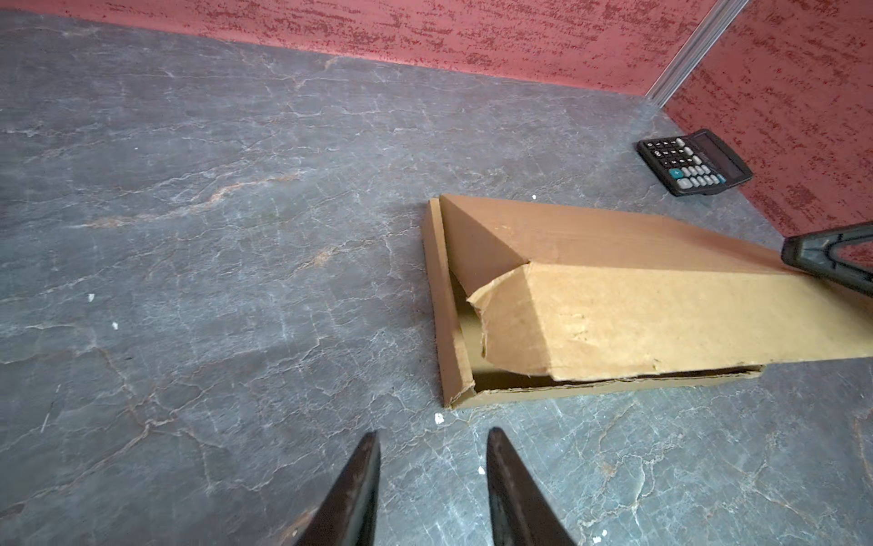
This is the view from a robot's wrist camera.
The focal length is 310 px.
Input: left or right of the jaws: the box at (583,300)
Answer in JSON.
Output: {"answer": "right"}
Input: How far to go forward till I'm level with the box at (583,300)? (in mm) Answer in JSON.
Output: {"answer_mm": 57}
